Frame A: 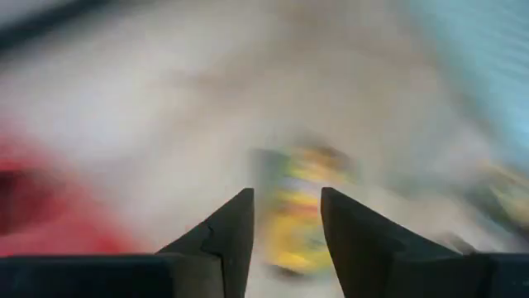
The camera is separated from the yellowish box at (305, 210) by 23.1 cm.
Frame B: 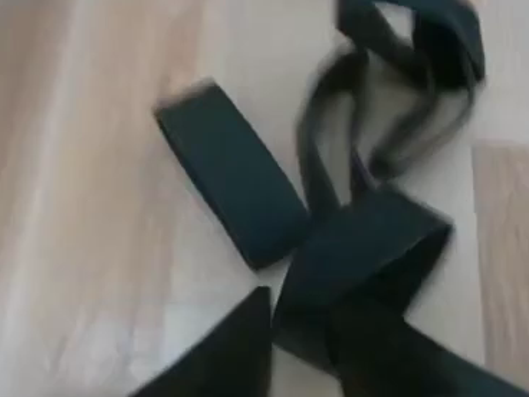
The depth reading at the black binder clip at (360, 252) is 10.2 cm.
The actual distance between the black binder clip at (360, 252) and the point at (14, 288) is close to 9.4 cm.
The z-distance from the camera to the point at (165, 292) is 12.7 cm.
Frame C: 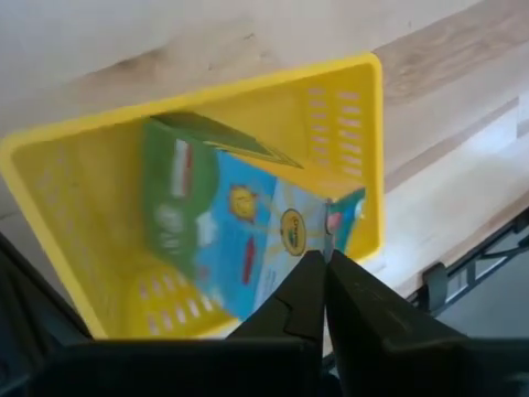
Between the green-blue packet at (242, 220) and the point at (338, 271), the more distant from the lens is the green-blue packet at (242, 220).
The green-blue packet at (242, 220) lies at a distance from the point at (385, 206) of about 17.9 cm.
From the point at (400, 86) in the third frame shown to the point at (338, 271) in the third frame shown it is 19.8 cm.
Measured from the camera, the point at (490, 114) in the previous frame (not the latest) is 15.0 cm away.
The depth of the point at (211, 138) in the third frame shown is 14.8 cm.
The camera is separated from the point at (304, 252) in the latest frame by 11.2 cm.
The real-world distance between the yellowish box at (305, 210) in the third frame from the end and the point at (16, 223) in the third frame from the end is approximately 20.7 cm.
